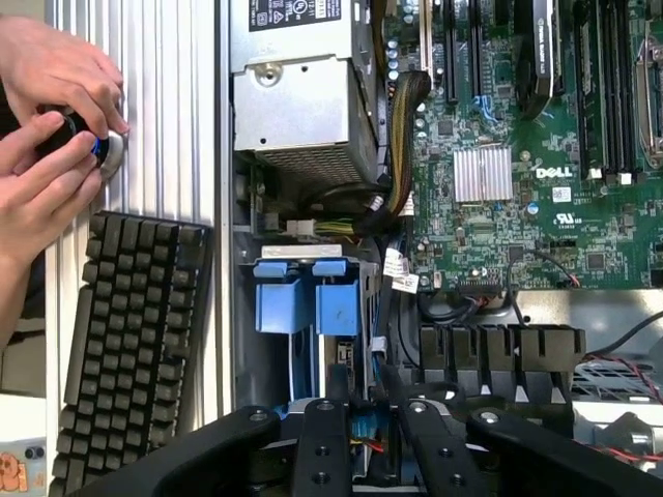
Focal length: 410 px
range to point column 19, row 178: 0.34 metres
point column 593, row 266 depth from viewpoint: 0.32 metres
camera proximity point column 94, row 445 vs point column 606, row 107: point column 606, row 107
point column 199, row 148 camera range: 0.42 metres
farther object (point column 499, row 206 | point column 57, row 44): point column 57, row 44
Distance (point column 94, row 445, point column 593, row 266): 0.47 metres
